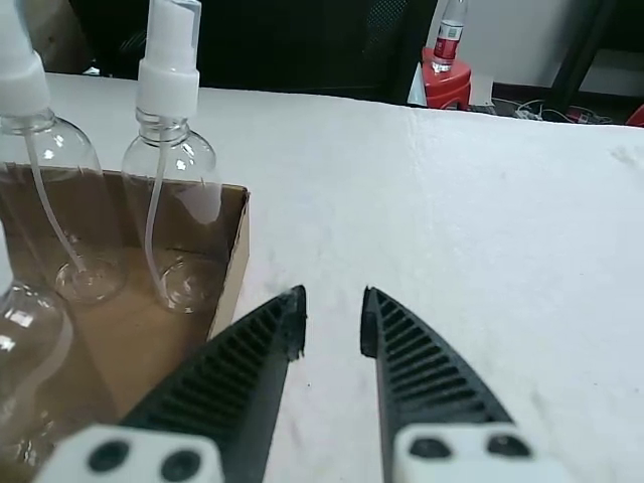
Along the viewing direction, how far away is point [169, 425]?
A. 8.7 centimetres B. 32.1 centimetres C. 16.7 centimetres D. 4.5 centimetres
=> A
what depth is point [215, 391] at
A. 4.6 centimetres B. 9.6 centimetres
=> B
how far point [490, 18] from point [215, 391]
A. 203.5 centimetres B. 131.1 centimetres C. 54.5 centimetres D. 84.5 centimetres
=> A
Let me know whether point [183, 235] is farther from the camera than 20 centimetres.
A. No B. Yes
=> B
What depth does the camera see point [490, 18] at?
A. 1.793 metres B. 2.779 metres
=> A
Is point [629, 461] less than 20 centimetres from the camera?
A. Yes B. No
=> B
